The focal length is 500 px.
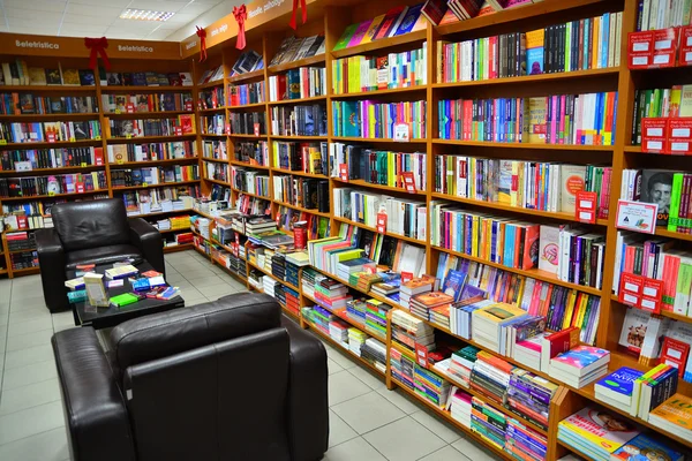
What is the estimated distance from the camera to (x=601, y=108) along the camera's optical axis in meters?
2.21

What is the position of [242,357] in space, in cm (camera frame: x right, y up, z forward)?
(-43, -53, 210)

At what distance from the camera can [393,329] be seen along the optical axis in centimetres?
320

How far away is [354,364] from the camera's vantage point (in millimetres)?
3758

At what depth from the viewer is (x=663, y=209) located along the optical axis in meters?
2.04

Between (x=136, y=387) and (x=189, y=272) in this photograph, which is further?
(x=189, y=272)

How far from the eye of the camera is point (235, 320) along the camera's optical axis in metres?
2.12

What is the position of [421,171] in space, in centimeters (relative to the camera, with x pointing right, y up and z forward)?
(48, 37, 318)

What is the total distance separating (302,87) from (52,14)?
4.88 meters

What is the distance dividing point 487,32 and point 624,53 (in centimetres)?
102

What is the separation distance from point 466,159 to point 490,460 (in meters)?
1.63

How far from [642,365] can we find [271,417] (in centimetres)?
166

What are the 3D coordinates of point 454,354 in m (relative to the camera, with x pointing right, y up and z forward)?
(0.60, -0.69, 2.79)

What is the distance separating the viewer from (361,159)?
376 centimetres

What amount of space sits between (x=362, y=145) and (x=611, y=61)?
2.06m

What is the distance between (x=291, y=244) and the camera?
4.58m

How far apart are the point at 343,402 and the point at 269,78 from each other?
3056 mm

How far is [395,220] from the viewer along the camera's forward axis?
3.46 m

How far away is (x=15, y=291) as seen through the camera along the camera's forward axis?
18.4 ft

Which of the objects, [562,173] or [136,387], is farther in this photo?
[562,173]

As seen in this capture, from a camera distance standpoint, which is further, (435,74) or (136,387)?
(435,74)

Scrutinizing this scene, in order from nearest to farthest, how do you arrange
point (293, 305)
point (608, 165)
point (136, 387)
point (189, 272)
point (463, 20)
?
point (136, 387) → point (608, 165) → point (463, 20) → point (293, 305) → point (189, 272)

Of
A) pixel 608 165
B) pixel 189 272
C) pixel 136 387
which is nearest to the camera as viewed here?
pixel 136 387
